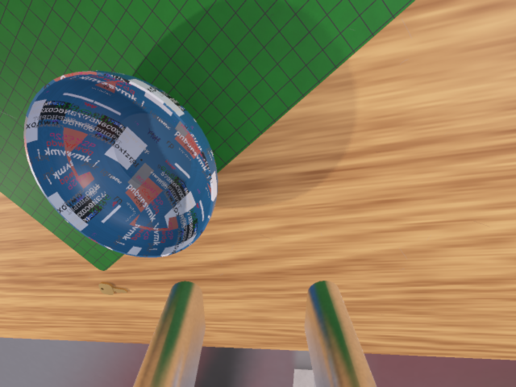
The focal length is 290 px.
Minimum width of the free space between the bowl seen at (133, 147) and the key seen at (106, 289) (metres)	0.14
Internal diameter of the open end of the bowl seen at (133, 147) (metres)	0.15
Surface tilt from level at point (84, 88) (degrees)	59
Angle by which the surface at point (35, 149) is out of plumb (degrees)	4
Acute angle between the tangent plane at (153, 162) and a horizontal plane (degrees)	0
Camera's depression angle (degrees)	60
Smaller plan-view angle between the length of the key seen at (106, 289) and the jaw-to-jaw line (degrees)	0
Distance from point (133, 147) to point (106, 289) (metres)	0.22
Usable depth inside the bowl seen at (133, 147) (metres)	0.05
